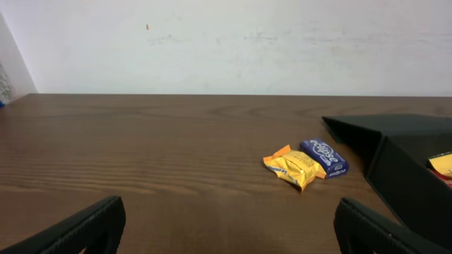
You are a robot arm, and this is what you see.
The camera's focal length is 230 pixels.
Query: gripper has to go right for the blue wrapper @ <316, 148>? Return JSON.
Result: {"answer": true}
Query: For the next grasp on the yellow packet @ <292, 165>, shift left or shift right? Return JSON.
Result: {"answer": "right"}
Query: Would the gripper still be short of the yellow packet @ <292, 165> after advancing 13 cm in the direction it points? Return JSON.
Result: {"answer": true}
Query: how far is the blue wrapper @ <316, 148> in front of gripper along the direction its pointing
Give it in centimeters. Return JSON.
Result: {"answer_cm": 24}
